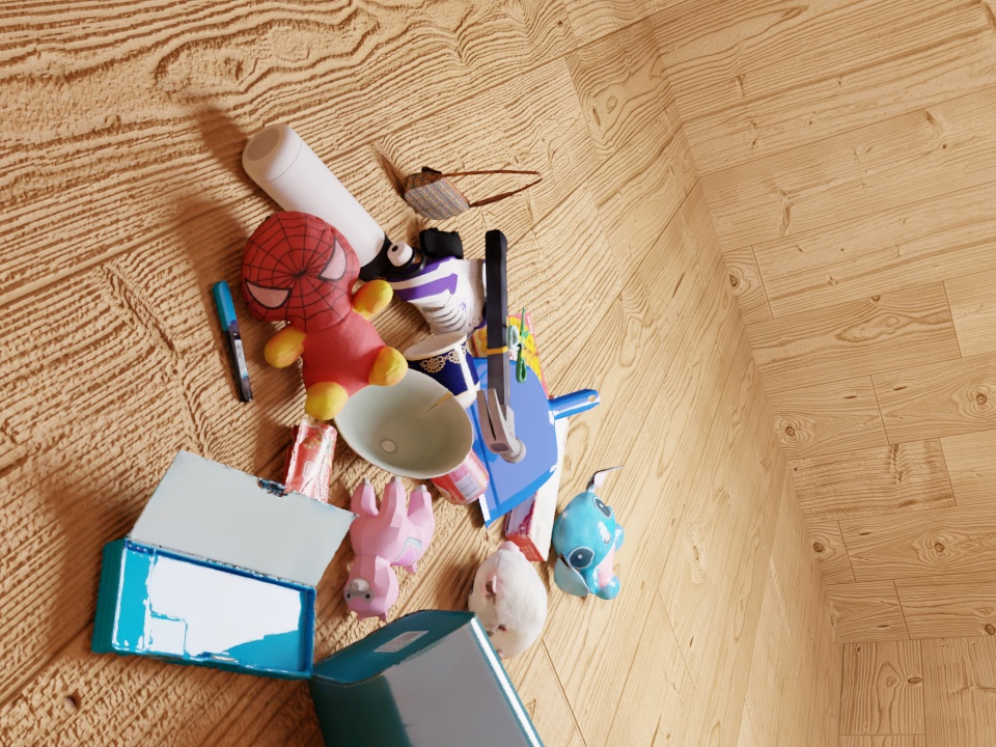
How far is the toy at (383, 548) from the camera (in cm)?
105.8
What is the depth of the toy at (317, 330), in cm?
99.8
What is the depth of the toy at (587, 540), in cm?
152.5
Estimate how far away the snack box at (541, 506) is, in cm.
146.1
